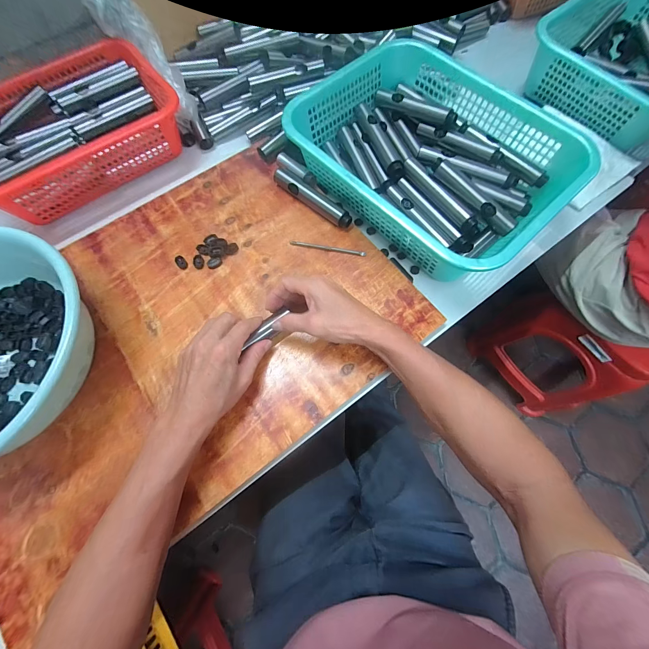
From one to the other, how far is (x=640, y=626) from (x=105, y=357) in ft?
1.848

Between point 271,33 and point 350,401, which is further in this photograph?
point 271,33

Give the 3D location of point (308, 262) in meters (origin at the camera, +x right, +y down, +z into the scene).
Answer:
(-0.025, -0.095, 0.449)

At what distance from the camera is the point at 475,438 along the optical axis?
310 millimetres

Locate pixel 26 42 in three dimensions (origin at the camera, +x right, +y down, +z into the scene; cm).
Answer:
(-47.8, -45.1, 47.0)

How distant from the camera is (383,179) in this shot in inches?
19.20

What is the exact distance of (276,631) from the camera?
1.205 ft

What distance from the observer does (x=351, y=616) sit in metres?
0.327

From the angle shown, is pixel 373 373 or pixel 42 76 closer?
pixel 373 373

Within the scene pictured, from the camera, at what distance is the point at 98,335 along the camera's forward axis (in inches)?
16.05

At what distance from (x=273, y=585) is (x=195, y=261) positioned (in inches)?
19.06

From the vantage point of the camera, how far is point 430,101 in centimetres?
50.9

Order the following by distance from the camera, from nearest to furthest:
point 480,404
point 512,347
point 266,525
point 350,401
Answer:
point 480,404 < point 350,401 < point 266,525 < point 512,347

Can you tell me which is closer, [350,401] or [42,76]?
[350,401]

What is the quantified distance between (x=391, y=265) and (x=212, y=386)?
0.981 feet

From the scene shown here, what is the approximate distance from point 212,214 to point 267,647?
23.41 inches

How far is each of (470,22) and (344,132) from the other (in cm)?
46.8

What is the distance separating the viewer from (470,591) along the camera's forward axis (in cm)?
37.8

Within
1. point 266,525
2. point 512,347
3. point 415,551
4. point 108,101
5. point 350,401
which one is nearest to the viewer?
point 350,401

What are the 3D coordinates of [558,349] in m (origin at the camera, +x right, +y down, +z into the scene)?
(0.830, 0.088, 1.040)

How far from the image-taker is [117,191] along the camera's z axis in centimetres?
51.5

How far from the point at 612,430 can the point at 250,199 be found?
1.336 meters

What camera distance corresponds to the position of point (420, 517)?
1.508 feet
